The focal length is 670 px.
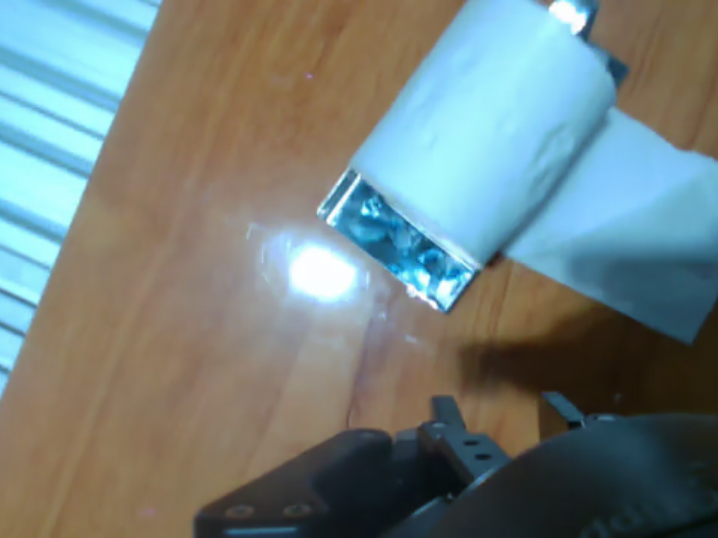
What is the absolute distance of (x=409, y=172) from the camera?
0.31 m

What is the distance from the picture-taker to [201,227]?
0.43 metres

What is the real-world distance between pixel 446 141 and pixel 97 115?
0.25 m

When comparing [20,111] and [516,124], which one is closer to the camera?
[516,124]

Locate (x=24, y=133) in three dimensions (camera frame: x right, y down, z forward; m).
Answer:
(-0.213, -0.086, 0.443)

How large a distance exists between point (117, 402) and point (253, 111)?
0.667 ft

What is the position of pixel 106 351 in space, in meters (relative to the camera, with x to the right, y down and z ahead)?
(-0.159, 0.053, 0.437)

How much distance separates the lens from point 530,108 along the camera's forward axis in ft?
1.00

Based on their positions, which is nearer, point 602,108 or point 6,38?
point 602,108

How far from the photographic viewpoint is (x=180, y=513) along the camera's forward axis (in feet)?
1.42

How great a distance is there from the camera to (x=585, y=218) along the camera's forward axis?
400 millimetres

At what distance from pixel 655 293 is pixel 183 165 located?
0.30 metres

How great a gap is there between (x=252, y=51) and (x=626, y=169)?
24.1 centimetres

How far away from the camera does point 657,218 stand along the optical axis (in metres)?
0.40

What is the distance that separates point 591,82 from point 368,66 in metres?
0.16

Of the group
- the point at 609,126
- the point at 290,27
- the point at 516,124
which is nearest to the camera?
the point at 516,124

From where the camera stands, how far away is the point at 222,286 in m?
0.43

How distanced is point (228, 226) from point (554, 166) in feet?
0.68

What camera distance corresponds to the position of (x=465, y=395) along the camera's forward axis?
415 mm

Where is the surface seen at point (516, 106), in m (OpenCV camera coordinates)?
(0.071, -0.073, 0.304)

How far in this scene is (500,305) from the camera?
413mm

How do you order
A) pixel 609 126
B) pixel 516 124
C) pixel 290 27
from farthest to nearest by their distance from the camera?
pixel 290 27, pixel 609 126, pixel 516 124
